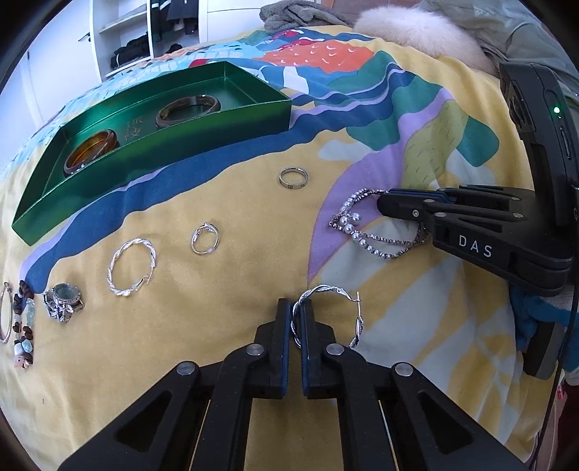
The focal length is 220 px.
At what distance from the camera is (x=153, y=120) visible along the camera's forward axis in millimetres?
196

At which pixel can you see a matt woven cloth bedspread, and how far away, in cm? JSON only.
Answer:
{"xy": [224, 319], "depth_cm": 10.0}

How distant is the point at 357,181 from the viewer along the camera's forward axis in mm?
153

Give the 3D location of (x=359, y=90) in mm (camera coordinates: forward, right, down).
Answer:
(236, 87, -210)

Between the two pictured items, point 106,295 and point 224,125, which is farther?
point 224,125

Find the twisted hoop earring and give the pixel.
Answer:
(326, 315)

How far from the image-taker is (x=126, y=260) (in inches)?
4.39

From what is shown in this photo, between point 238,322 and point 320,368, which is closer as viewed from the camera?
point 320,368

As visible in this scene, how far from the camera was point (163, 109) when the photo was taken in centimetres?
18.6

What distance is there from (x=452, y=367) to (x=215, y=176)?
20.1 centimetres

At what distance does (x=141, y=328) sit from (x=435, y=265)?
177mm

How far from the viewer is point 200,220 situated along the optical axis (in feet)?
0.433

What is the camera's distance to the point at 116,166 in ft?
0.410

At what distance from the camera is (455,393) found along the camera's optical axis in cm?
8.1

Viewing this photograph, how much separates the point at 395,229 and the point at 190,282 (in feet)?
0.418

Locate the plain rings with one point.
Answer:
[293, 178]

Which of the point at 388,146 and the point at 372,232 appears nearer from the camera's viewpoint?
the point at 372,232

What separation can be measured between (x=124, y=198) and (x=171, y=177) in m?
0.043

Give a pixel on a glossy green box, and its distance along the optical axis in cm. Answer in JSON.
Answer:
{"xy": [152, 159], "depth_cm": 14.3}

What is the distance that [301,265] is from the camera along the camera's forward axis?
118mm

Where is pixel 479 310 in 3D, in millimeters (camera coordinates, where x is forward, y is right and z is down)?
(104, 121, 42)
